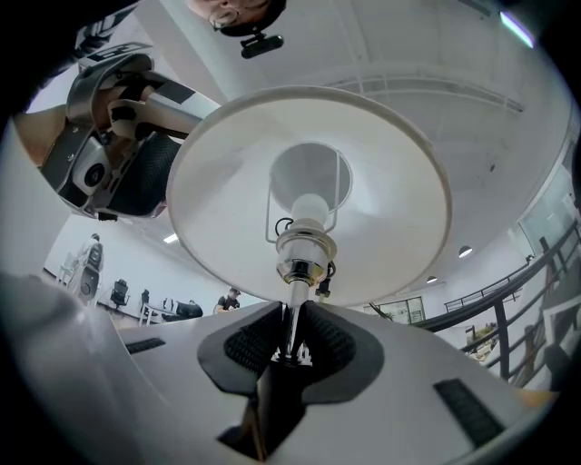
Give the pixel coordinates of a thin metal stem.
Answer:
(292, 320)

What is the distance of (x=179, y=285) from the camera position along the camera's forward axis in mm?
4848

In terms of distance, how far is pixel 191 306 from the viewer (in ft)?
4.105
